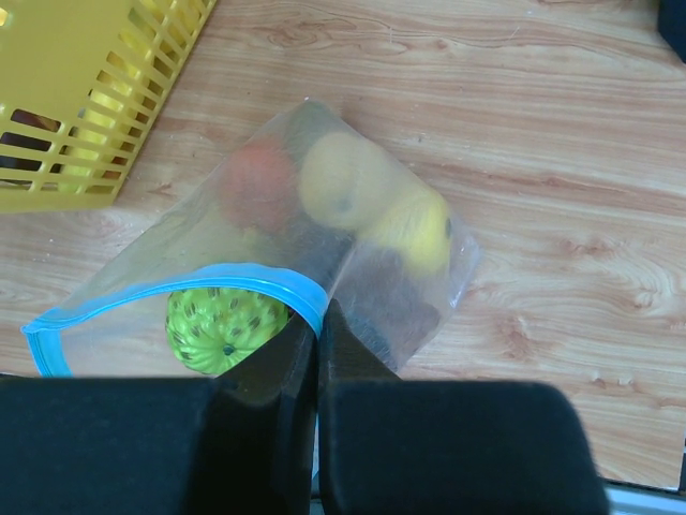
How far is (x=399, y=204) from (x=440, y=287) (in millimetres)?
82

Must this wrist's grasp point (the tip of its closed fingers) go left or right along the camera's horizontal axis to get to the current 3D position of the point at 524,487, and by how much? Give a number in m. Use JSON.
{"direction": "right", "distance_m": 0.019}

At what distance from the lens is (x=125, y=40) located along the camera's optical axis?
300mm

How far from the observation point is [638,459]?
1.216 feet

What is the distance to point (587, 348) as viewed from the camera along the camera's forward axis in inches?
14.68

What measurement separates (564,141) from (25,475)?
0.428 m

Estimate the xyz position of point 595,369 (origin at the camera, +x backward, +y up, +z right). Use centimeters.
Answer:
(-37.3, -10.4, 23.1)

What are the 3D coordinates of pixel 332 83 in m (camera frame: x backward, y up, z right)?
(-0.388, 0.160, -0.006)

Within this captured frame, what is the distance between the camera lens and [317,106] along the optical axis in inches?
15.23

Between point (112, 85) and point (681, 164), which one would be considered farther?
point (681, 164)

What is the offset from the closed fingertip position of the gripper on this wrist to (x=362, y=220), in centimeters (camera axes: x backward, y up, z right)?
(-19.3, 4.8, 2.5)

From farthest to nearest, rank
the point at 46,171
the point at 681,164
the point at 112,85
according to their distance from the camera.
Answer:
1. the point at 681,164
2. the point at 112,85
3. the point at 46,171

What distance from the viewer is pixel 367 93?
1.265 ft

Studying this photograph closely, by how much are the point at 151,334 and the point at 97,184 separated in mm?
148

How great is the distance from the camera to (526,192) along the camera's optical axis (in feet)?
1.233

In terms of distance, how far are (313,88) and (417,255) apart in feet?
0.602

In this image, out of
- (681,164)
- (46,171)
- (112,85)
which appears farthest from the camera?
(681,164)

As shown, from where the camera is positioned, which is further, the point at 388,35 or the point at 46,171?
the point at 388,35

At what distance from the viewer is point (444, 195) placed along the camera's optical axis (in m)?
0.383

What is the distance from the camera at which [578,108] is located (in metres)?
0.372

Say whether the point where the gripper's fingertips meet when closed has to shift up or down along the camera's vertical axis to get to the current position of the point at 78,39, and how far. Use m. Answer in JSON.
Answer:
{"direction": "up", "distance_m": 0.153}

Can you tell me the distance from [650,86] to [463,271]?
0.233 m

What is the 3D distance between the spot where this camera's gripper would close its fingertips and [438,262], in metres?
0.242

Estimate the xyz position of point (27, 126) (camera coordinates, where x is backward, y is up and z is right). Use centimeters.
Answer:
(-25.4, 7.9, -19.2)

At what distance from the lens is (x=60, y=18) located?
237 mm

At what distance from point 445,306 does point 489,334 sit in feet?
0.161
